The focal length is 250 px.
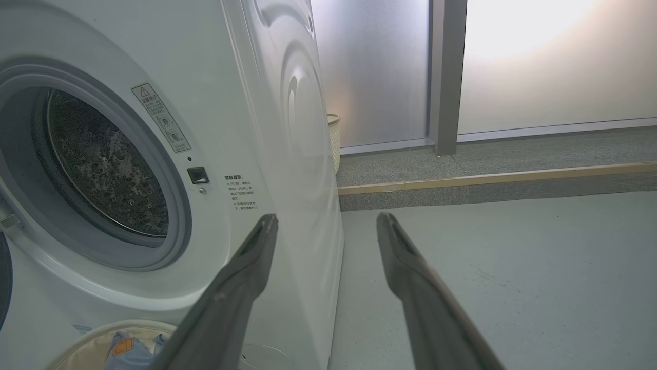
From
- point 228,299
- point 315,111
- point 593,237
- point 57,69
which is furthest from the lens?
point 593,237

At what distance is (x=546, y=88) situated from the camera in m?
1.04

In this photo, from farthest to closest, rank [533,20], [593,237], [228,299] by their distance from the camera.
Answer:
[533,20] > [593,237] > [228,299]

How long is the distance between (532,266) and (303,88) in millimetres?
761

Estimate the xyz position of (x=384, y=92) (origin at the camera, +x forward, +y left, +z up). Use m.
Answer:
(1.149, -0.267, 0.417)

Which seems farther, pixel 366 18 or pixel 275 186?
pixel 366 18

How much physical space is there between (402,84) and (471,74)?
28.8 centimetres

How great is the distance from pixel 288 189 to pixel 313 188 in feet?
0.46

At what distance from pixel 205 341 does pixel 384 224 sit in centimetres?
6.9

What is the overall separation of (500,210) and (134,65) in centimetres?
108.5

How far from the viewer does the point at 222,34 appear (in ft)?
0.74

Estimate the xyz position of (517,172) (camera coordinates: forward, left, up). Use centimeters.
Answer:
(90.6, -70.2, 3.9)

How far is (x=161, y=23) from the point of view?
0.23m

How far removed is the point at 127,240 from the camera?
1.570 ft

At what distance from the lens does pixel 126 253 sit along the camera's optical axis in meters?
0.45

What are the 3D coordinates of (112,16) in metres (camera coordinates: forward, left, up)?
(0.228, 0.203, 0.158)

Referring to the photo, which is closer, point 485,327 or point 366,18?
point 485,327

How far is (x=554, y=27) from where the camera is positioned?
934 mm

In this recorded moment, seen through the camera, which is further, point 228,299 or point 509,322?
point 509,322

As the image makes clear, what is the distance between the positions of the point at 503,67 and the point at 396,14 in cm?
50.0

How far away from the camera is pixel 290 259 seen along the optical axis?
0.35 m

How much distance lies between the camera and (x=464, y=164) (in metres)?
1.02

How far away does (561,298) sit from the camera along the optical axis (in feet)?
1.89
